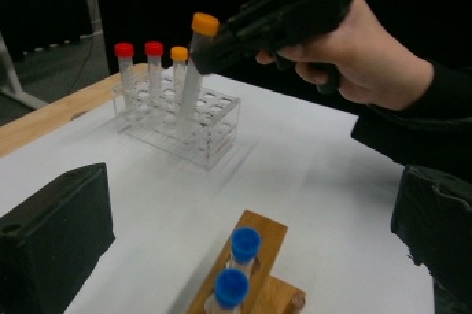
Seen from the camera, the wooden tube rack located at (273, 305) lies at a depth of twenty-five centimetres.
